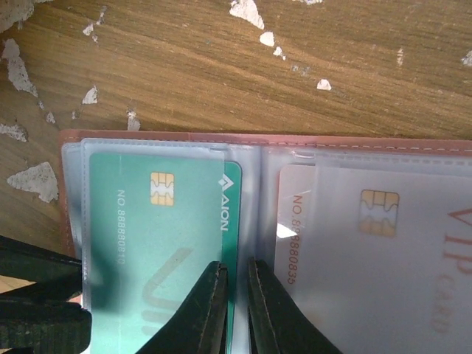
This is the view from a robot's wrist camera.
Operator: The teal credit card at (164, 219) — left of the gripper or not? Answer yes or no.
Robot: Yes
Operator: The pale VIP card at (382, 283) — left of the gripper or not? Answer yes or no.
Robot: No
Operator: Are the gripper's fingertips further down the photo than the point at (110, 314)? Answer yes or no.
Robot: No
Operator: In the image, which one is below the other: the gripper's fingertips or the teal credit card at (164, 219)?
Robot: The gripper's fingertips
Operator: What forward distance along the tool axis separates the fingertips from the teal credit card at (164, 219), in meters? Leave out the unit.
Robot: 0.009
